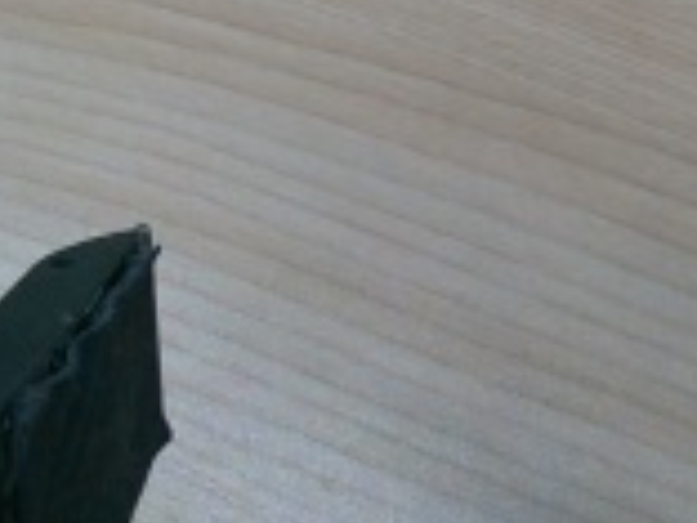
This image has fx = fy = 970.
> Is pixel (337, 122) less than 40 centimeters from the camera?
Yes
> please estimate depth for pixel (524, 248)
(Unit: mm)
~161 millimeters
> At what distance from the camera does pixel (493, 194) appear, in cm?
~16.6 centimeters
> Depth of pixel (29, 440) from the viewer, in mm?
~67 millimeters
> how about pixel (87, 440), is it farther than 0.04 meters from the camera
Yes
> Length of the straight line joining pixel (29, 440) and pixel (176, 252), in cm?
~9.5 centimeters
